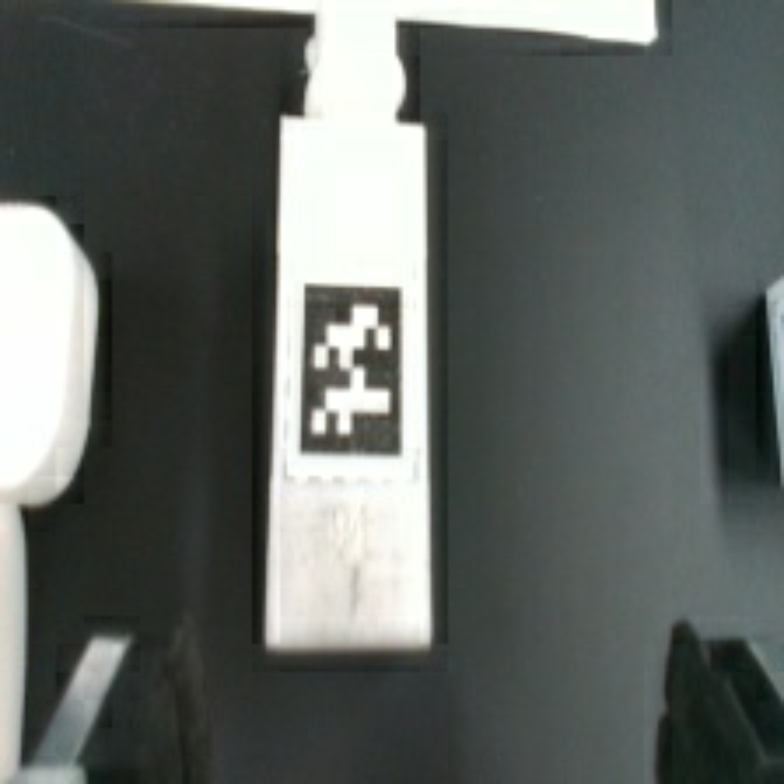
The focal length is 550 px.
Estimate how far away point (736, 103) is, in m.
0.165
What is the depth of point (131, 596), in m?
0.130
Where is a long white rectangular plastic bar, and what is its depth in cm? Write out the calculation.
Position in the image: (362, 526)
Edge pixels: (274, 385), (428, 385)
Span in pixels = 428 - 274 = 154 px
Real span ≈ 3.1 cm
Distance from the camera = focal length × real span / span in pixels = 550 × 3.1 / 154 = 11.1 cm
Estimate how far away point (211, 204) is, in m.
0.148
